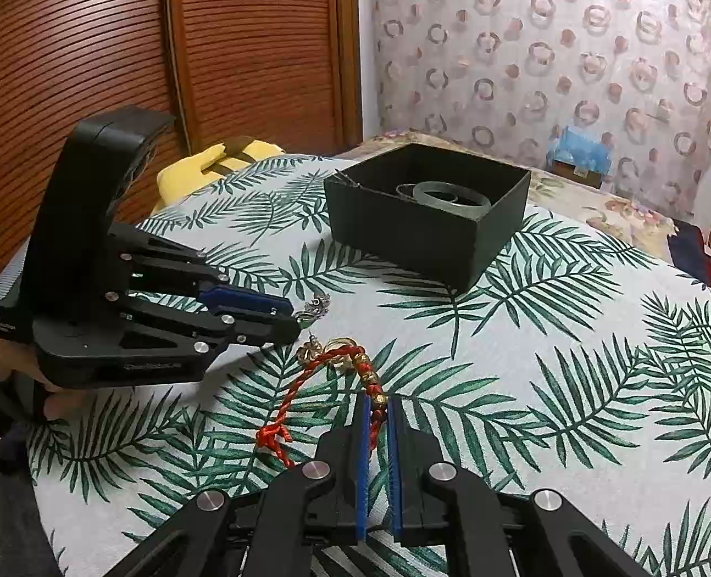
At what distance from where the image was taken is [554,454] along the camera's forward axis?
0.420ft

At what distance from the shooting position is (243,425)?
0.160 metres

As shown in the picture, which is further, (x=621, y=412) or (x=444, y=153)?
(x=444, y=153)

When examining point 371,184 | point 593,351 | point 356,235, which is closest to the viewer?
point 593,351

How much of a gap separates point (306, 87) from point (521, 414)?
1.338m

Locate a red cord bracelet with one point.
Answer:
(298, 390)

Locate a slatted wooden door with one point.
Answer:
(78, 60)

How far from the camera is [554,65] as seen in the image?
1.373 metres

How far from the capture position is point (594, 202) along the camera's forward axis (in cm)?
98.9

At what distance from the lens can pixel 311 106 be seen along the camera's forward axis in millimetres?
1210

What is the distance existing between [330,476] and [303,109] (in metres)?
1.348

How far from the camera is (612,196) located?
39.93 inches

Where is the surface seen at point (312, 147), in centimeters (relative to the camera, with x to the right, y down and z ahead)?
(-18.0, -58.3, 130.6)

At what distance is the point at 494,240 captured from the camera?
0.230 metres

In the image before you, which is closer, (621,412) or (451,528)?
(451,528)

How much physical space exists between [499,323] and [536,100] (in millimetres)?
2030

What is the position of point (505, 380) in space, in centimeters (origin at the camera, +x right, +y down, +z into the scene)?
(8.1, 4.9, 16.6)

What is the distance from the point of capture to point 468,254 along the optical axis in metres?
0.203

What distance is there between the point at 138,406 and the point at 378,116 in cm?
249.5
